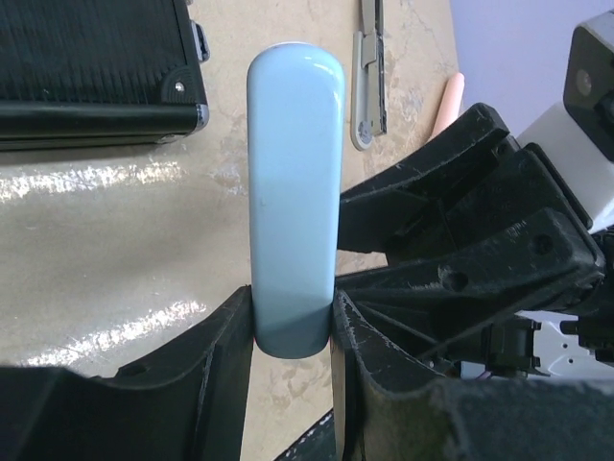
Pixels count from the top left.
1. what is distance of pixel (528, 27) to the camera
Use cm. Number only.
68.6
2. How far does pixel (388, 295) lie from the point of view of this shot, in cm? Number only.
15.2
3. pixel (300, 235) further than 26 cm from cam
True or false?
false
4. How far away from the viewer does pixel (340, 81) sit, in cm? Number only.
10.2
